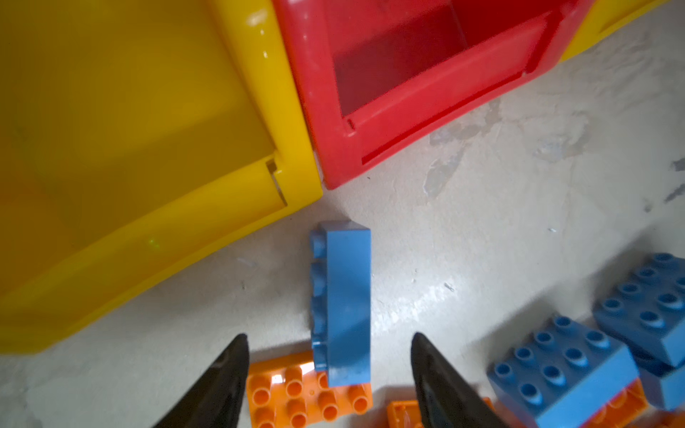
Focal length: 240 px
If the blue brick seen at 567,372 slid straight away from the gripper, which way would it move across this image, right or left?
A) left B) right
=> B) right
To keep the part of the yellow bin seen at 155,147 in the shot while discarding one half, left or right, which half goes?
A) left B) right
=> B) right
Is the yellow bin seen at 155,147 neither right of the centre nor in the exact middle of the photo?
A) no B) yes
=> B) yes
